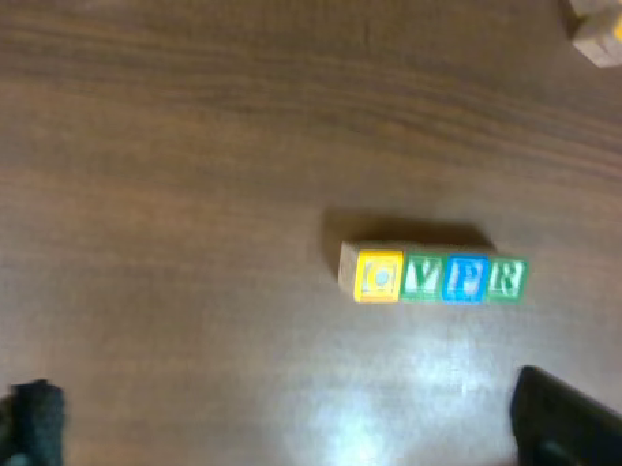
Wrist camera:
What distance along the pointing axis separates the jaws from the cube at (x=617, y=38)? Answer in inches. A rough figure will do.

9 in

What planar move lines the claw up with the cube at (x=617, y=38), no forward motion? Answer in inches. A rough figure will do.

right: 8 in, then up: 3 in

